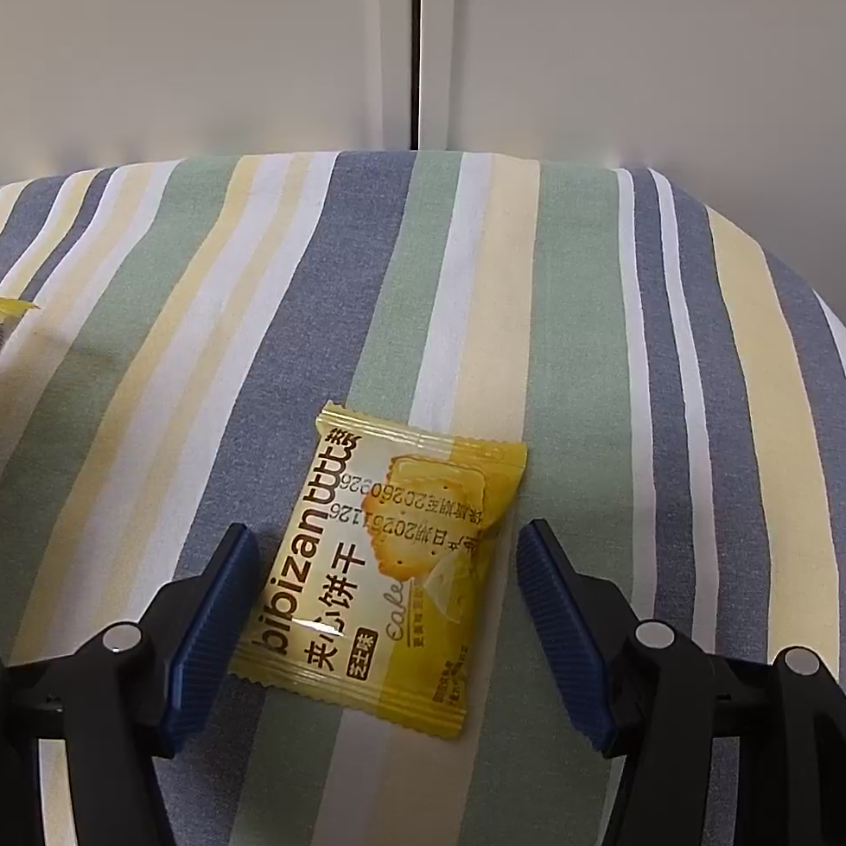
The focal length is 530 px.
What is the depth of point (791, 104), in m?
0.15
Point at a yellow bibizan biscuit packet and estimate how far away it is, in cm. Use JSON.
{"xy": [364, 615], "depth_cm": 11.2}
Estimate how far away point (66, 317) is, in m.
0.17
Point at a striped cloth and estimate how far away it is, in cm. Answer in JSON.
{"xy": [719, 451], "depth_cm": 13.5}
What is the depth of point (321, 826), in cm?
8.8
